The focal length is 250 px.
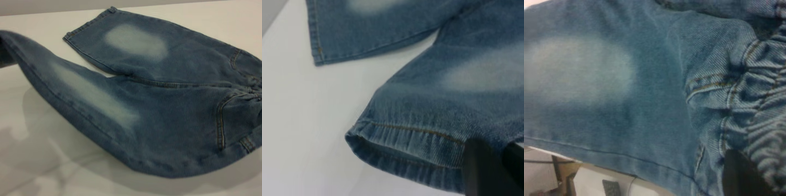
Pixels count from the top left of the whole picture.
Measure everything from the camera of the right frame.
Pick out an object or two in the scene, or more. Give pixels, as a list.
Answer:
- gathered elastic [765, 118]

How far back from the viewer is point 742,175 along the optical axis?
0.096m

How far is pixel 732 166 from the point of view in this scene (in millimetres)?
104

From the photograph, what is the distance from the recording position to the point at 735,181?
9.2 cm
